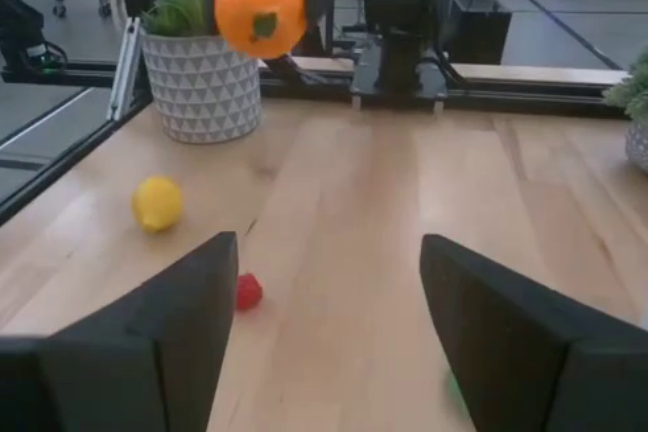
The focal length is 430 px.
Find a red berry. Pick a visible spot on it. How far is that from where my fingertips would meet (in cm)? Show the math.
Where the fingertips would meet: at (330, 263), depth ≈ 10.9 cm
Red berry: at (251, 292), depth ≈ 30.0 cm
Forward = object depth - fingertip depth = 30.0 - 10.9 = 19.1 cm
Right of the fingertips ≈ -3.7 cm
Down from the fingertips ≈ 5.3 cm
Straight-line distance = √(forward² + right² + down²) = √(19.1² + (-3.7)² + 5.3²) = 20.2 cm
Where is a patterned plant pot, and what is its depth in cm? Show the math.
Location: (203, 75)
Edge pixels: (198, 37), (207, 143)
Span in the image = √((207 - 198)² + (143 - 37)²) = 106 px
Real span ≈ 12.0 cm
Distance = focal length × real span / span in the image = 430 × 12.0 / 106 = 48.7 cm
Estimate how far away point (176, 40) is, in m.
0.442
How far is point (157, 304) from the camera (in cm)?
6.9
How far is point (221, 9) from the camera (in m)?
0.231
